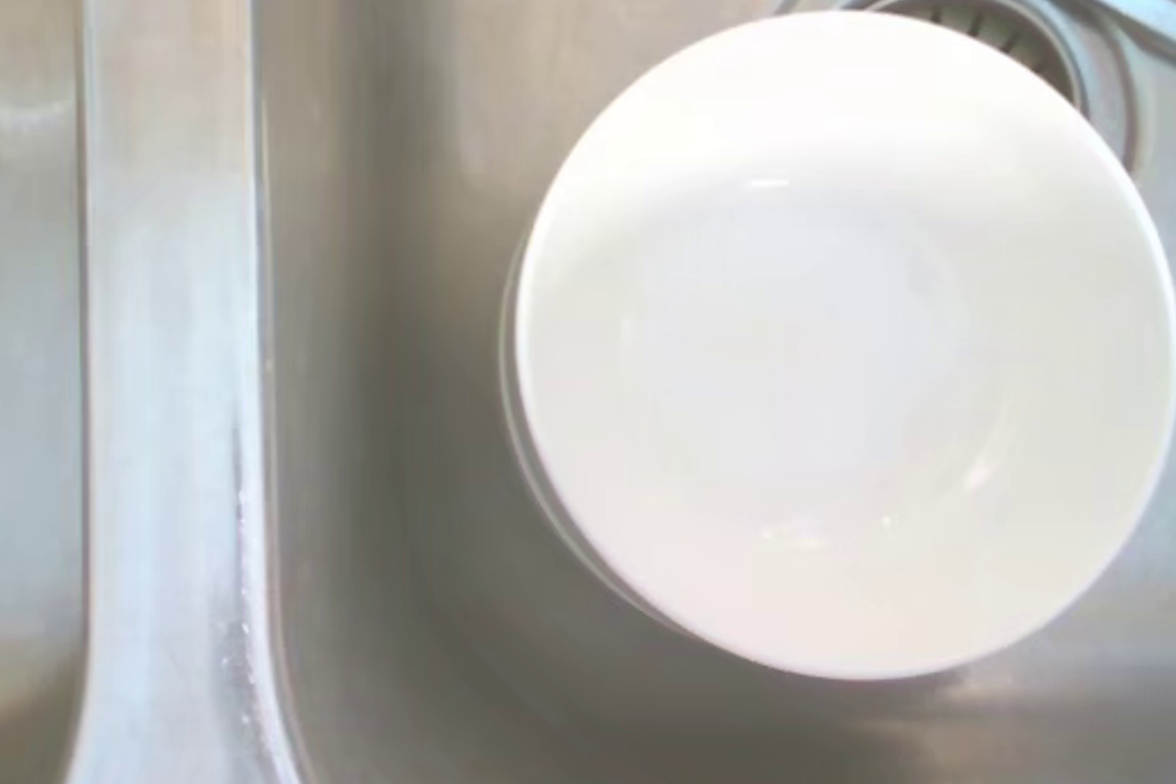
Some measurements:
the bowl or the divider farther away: the bowl
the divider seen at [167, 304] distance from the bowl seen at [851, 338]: 17.5 centimeters
